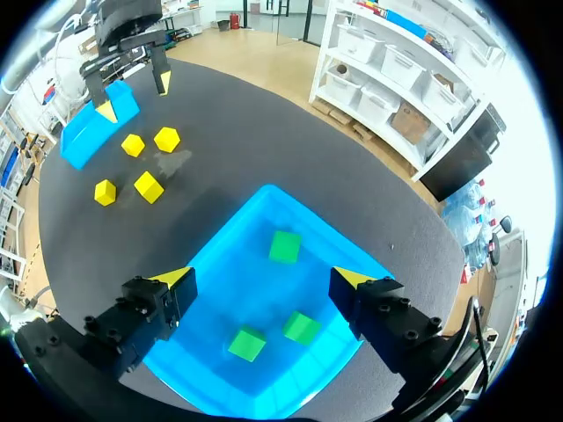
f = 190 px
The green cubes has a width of 3.1 centimetres.
